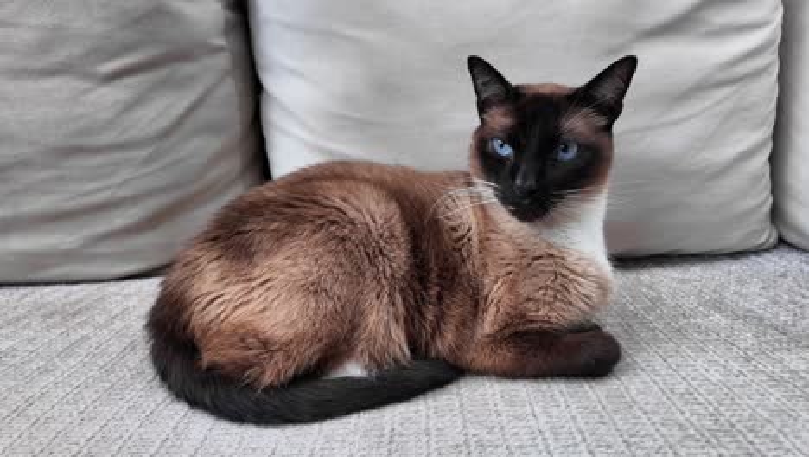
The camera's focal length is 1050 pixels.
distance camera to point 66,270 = 94.1 centimeters
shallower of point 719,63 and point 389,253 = point 389,253
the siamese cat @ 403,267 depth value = 78.3 centimeters
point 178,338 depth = 74.1 centimeters
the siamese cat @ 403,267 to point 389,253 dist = 1.5 centimeters
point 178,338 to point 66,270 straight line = 24.9 centimeters
